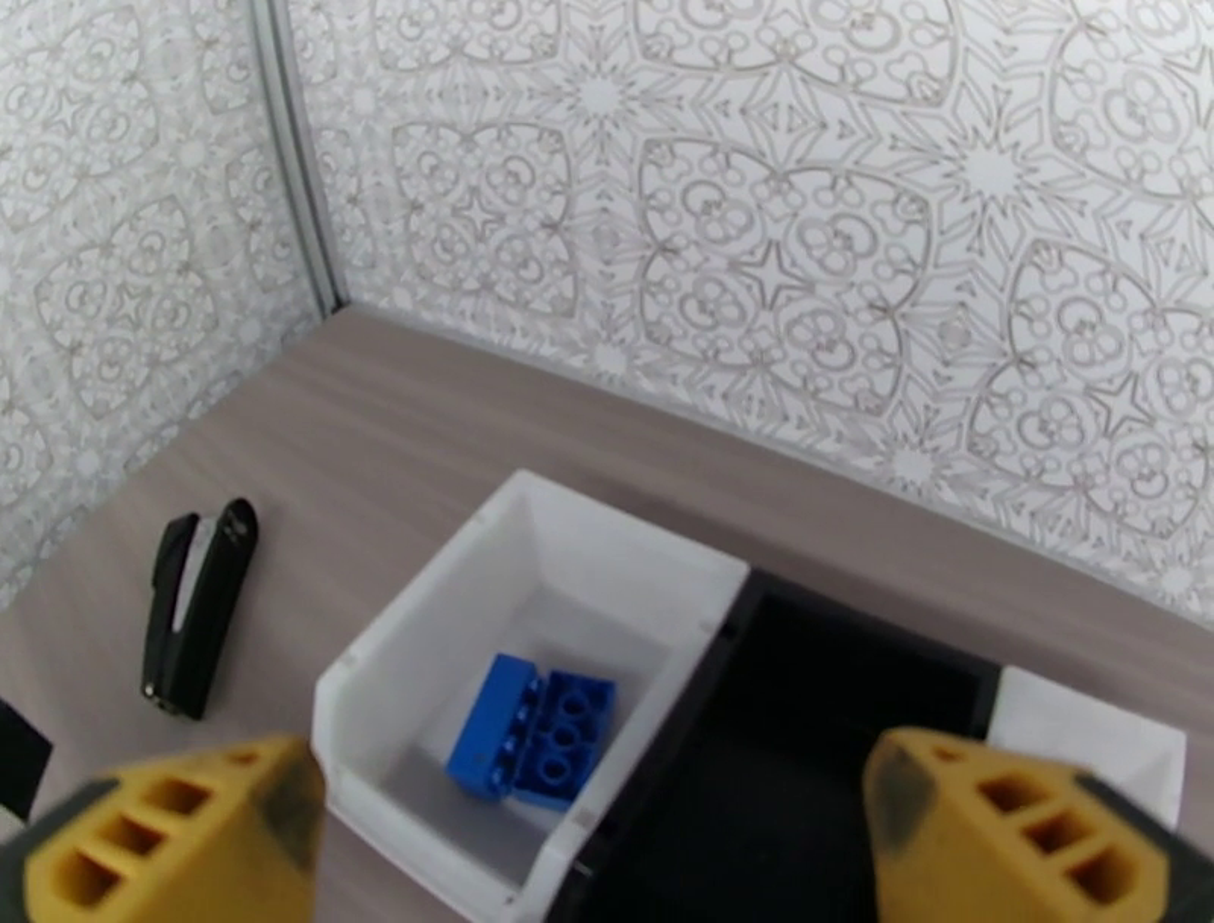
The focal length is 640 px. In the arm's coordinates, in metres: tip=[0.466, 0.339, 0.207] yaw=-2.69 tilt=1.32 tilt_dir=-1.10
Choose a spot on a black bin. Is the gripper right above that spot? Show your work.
Black bin: pixel (852, 712)
Where the gripper would land: (640, 916)
Gap right in the picture ~ 0.104 m
Gap up in the picture ~ 0.085 m
Picture right, in the arm's axes = (cos(yaw), sin(yaw)) = (cos(-2.69), sin(-2.69)) = (-0.900, -0.436)
Picture up, in the arm's axes = (-sin(yaw), cos(yaw)) = (0.436, -0.900)
Move = gap right * picture right + gap up * picture up = 0.104 * (-0.900, -0.436) + 0.085 * (0.436, -0.900) = (-0.057, -0.122) m
Target = tip + move = (0.466, 0.339) + (-0.057, -0.122) = (0.409, 0.217) m
Distance to move = sqrt((-0.057)**2 + (-0.122)**2) = 0.135 m
Lined up (within 0.02 m)? 0.135 >= 0.02, so no
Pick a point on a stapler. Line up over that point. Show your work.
Stapler: pixel (199, 607)
Where the gripper would land: (640, 916)
Gap right in the picture ~ -0.253 m
Gap up in the picture ~ 0.144 m
Picture right, in the arm's axes = (cos(yaw), sin(yaw)) = (cos(-2.69), sin(-2.69)) = (-0.900, -0.436)
Picture up, in the arm's axes = (-sin(yaw), cos(yaw)) = (0.436, -0.900)
Move = gap right * picture right + gap up * picture up = -0.253 * (-0.900, -0.436) + 0.144 * (0.436, -0.900) = (0.290, -0.019) m
Target = tip + move = (0.466, 0.339) + (0.290, -0.019) = (0.756, 0.320) m
Distance to move = sqrt(0.290**2 + (-0.019)**2) = 0.291 m
Lined up before moving (within 0.02 m)? 0.291 >= 0.02, so no
